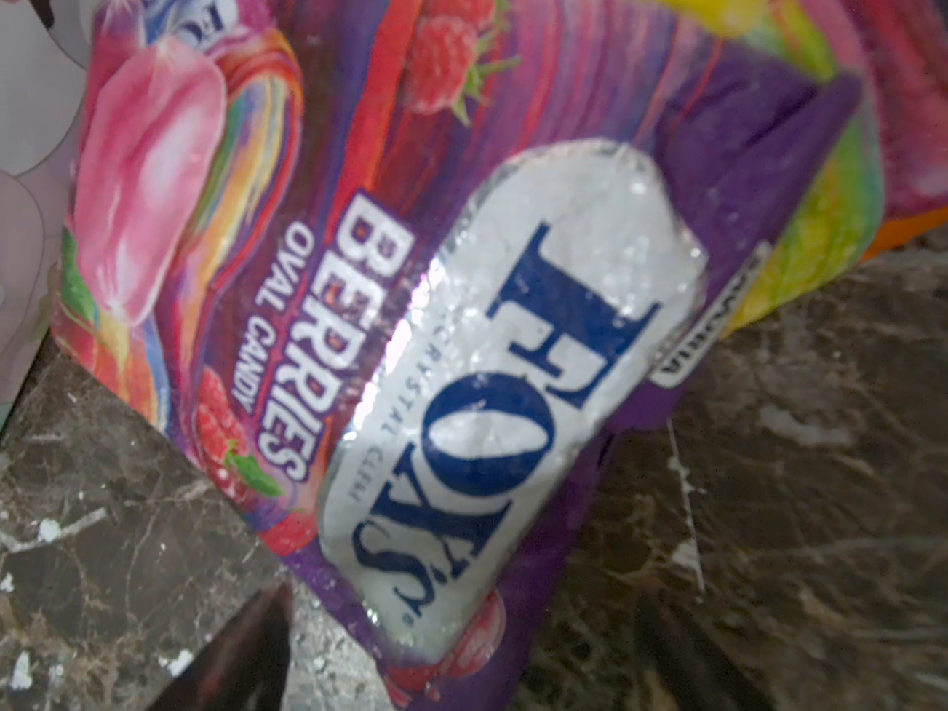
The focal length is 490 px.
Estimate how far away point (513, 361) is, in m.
0.07
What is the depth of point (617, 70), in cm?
6.2
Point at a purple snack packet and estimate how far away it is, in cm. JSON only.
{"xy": [467, 175], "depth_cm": 6.5}
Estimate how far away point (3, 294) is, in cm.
14.1
